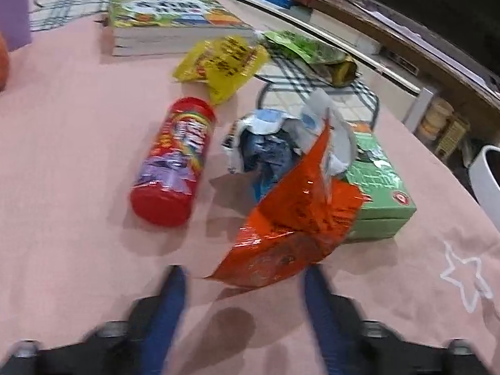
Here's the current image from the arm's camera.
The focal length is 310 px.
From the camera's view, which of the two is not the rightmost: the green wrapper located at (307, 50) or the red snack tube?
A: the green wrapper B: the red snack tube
B
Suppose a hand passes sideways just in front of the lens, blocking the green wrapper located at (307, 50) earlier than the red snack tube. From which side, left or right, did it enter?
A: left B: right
B
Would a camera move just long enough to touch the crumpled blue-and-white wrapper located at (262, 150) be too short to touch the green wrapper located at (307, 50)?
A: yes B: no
A
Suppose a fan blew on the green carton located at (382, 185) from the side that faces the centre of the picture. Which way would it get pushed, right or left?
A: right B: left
A
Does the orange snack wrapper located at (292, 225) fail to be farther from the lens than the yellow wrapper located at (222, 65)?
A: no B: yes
B
